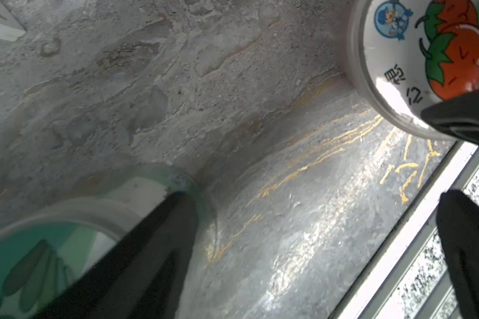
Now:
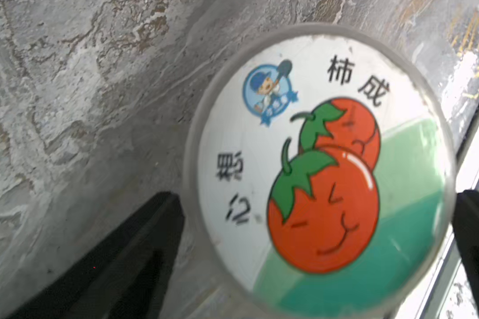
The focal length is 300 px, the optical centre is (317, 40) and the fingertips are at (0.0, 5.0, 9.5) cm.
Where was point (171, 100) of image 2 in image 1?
out of view
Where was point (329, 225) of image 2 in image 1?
[469, 70]
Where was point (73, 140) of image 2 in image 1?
out of view
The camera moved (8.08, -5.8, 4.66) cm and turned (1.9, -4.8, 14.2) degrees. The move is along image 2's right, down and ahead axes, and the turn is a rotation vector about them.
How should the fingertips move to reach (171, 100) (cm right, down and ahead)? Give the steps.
Match in image 1: out of view, so can't triangulate
Depth by eye ≈ 18.0 cm
Right of the camera ≈ -8.8 cm
Down from the camera ≈ 3.4 cm
From the fingertips = (right, down, depth) − fingertips = (-8.8, 3.4, 18.0) − (0.0, 5.0, 9.5) = (-8.8, -1.6, 8.5) cm
Would closing now pinch that exact spot? no
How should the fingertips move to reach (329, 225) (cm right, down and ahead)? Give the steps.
Match in image 1: (469, 70)
Lens distortion: small
Without the rotation = (469, 70) rotated by (-1.9, 4.8, -14.2) degrees = (506, 38)
Shift in y = 38 − 225 = -187 px
Pixels from centre = 38 − 40 = -2 px
Depth = (focal length × move down − pixels from centre × move ahead) ÷ shift = (300 × (-5.8) − (-2) × 4.66) ÷ (-187) = (-1740 − (-9.32)) ÷ (-187) = -1730.68 ÷ (-187) = 9.3 cm
Right of the camera ≈ 0.4 cm
Down from the camera ≈ 5.3 cm
From the fingertips = (right, down, depth) − fingertips = (0.4, 5.3, 9.3) − (0.0, 5.0, 9.5) = (0.4, 0.3, -0.2) cm
Would closing now pinch that exact spot? yes
